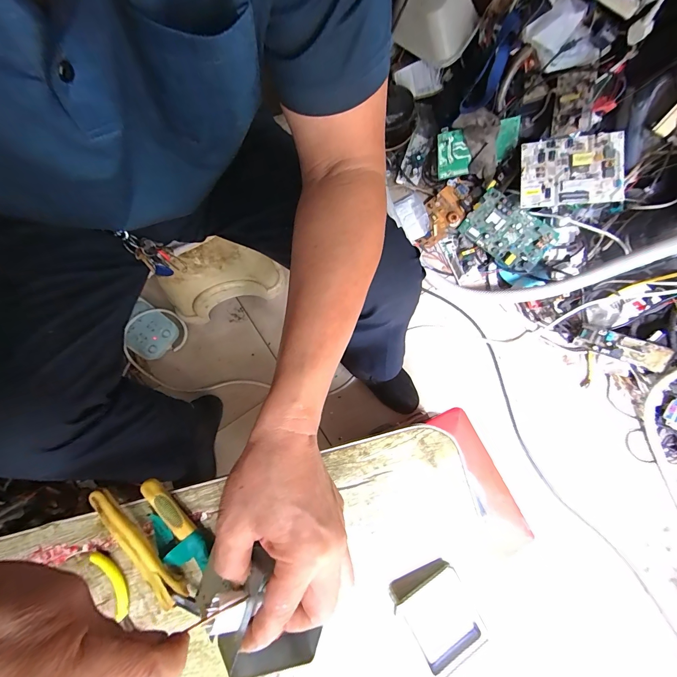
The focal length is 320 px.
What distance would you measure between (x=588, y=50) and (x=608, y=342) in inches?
25.26

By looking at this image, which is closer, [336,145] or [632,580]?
[336,145]

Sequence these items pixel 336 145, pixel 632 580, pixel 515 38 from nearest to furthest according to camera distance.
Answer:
pixel 336 145
pixel 515 38
pixel 632 580

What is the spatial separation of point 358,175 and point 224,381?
66.5cm

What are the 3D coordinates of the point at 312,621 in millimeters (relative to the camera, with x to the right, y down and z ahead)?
(-18, 192, 217)

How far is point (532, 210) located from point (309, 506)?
86.2 cm

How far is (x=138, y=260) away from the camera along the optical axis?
18.98 inches

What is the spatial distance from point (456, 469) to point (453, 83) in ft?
3.098

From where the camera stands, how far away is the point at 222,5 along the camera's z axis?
0.192m

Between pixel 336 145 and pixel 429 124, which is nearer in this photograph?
pixel 336 145

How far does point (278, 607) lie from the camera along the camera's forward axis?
7.78 inches

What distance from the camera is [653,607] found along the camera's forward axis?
2.358 feet

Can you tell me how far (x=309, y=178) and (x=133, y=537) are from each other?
375 millimetres

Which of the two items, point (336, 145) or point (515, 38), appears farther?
point (515, 38)

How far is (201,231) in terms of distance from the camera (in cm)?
51.4

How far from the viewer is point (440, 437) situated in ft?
1.138

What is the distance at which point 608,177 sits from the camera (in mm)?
695

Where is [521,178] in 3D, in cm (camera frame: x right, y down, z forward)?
(42.7, -37.3, 74.9)

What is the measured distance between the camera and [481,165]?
836 mm

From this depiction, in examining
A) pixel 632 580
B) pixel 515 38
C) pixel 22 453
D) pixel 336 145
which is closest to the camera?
pixel 336 145

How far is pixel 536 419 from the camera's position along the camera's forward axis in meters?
0.805

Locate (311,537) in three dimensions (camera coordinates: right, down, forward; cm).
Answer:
(-1.7, 12.4, 20.1)

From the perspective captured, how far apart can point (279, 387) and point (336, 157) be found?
19.6cm
